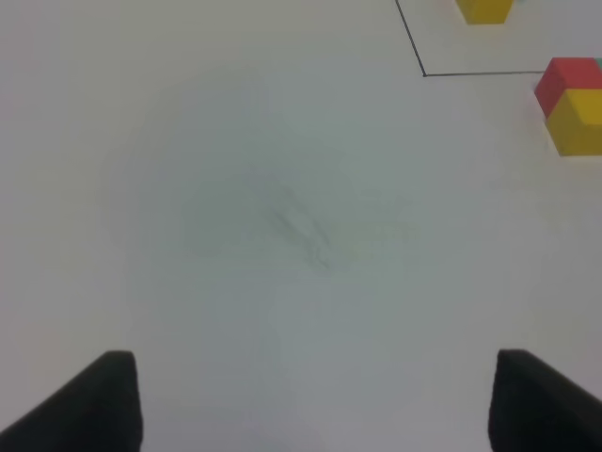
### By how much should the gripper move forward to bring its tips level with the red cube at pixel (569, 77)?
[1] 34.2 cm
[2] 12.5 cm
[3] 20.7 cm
1

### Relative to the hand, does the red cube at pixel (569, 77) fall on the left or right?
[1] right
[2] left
1

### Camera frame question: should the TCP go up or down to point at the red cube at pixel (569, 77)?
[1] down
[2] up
2

